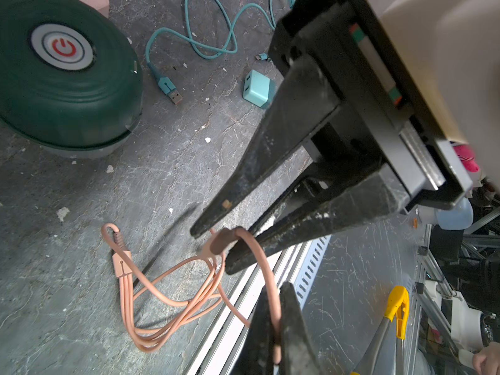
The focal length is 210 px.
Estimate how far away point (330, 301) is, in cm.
38.8
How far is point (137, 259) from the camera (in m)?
0.22
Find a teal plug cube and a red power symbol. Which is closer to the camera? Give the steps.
Teal plug cube: pixel (260, 86), depth ≈ 32.7 cm
Red power symbol: pixel (72, 52), depth ≈ 12.4 cm
Comparison: 12.4 < 32.7
Answer: red power symbol
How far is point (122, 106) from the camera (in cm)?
14.5
